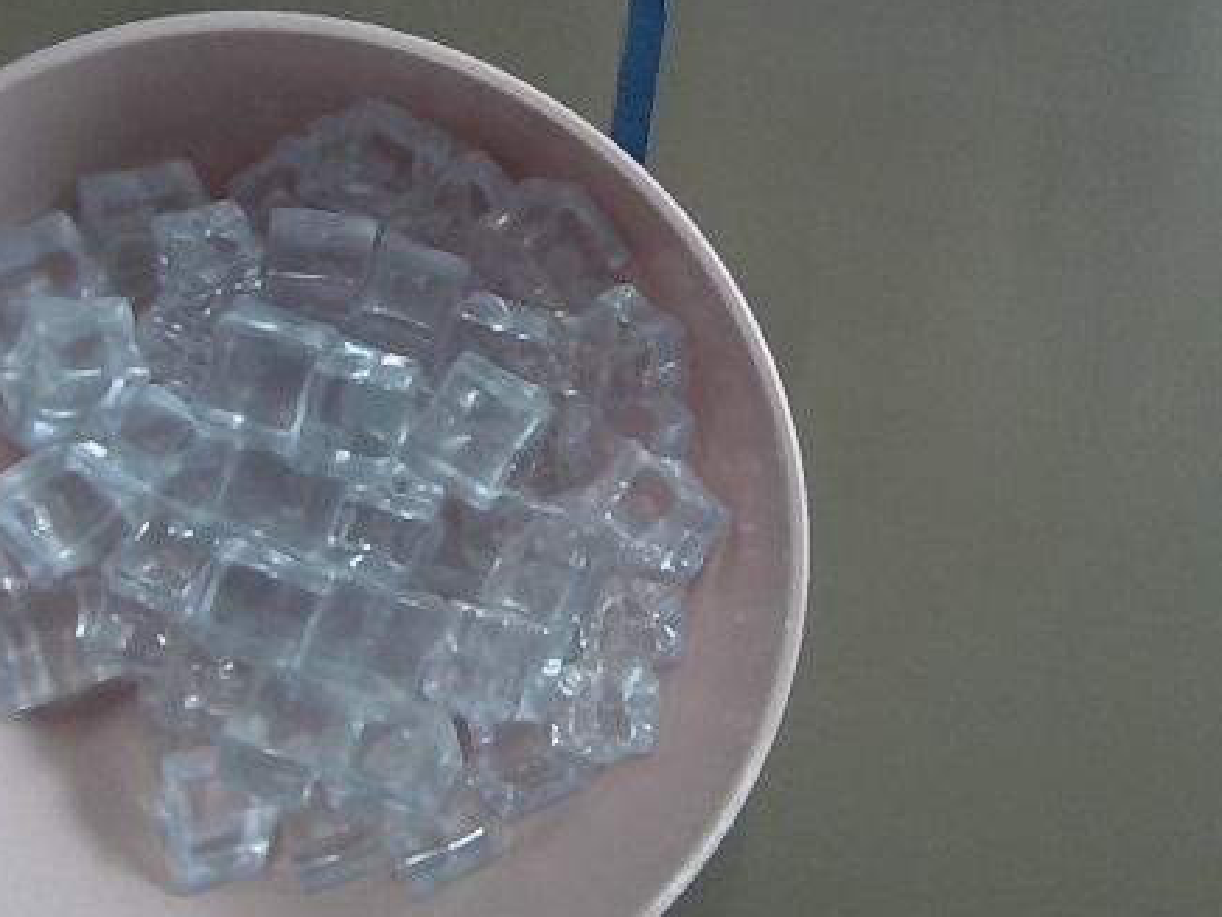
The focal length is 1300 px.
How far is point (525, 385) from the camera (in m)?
0.28
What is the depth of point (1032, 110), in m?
0.34
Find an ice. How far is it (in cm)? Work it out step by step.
Position in the image: (217, 831)
Edge pixels: (199, 746), (233, 879)
Apparent size = sqrt((233 - 199)^2 + (879 - 746)^2) = 137 px
Physical size: about 3.1 cm
Depth = focal length * physical size / apparent size = 1300 * 3.1 / 137 = 29.4 cm
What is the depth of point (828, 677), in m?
0.34
